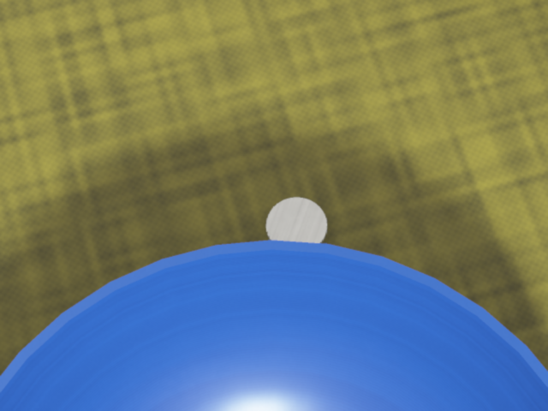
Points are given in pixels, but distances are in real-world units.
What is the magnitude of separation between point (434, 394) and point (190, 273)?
0.273 feet

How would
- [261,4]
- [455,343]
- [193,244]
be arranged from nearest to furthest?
[455,343]
[193,244]
[261,4]

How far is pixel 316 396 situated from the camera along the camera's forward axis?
1.501 feet

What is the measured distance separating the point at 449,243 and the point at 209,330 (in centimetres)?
9.5

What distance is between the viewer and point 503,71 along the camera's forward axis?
0.52 m

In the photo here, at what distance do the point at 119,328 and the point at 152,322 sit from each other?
1.1 cm

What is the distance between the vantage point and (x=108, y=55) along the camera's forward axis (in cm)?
52.5

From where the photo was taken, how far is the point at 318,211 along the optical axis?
1.629 feet

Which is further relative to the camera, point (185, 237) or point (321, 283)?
point (185, 237)

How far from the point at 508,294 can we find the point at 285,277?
8.9cm

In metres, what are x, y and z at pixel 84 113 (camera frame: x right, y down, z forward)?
(-0.067, -0.032, 0.515)

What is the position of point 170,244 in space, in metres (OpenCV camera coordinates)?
(-0.035, 0.013, 0.494)

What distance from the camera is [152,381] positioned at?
0.45 m

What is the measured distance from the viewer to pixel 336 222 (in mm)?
497

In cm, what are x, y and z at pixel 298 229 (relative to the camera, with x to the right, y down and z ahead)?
(0.8, 0.8, 49.4)

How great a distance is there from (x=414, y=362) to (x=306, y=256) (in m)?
0.05

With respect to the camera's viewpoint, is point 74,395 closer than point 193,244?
Yes

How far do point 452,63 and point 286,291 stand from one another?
12.6 centimetres

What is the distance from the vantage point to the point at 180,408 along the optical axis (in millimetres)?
455

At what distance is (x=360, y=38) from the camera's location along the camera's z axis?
0.53 meters

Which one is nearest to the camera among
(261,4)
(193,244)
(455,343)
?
(455,343)

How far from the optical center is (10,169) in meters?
0.51

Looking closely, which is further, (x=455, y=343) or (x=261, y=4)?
(x=261, y=4)
